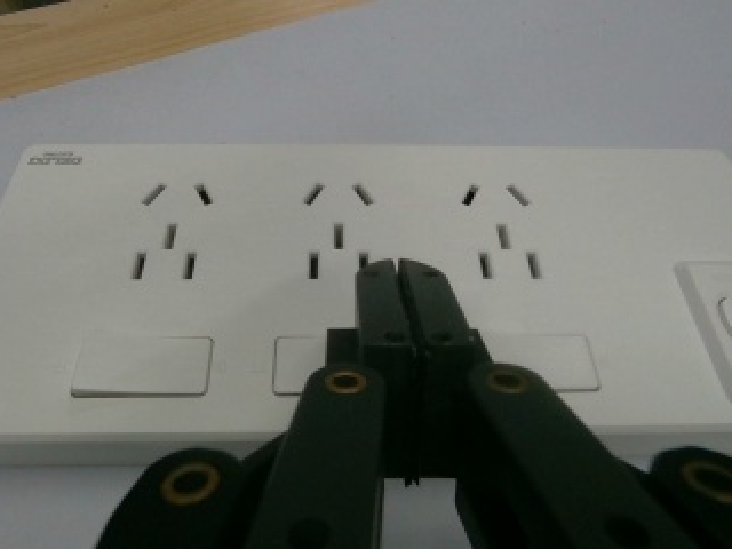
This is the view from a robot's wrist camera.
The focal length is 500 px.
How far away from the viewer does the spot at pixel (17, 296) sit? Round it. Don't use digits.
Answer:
Five inches
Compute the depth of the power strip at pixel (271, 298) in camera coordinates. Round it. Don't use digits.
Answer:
Five inches
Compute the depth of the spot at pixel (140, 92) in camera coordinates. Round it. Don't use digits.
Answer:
Seven inches
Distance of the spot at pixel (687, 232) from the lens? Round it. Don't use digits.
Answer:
Five inches
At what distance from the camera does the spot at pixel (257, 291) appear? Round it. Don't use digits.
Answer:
Five inches
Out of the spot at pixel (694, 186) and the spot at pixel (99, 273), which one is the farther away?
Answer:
The spot at pixel (694, 186)
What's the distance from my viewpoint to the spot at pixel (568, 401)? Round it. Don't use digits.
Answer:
Four inches
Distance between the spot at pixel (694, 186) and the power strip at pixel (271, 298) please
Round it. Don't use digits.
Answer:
Five inches
